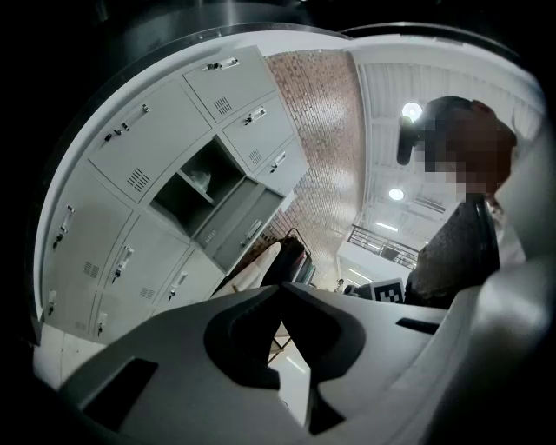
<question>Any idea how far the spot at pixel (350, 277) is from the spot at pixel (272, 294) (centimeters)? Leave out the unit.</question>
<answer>598</answer>
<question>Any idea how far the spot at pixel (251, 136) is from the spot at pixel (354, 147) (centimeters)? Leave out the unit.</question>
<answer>302</answer>
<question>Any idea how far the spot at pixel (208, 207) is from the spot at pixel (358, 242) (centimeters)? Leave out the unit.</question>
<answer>516</answer>
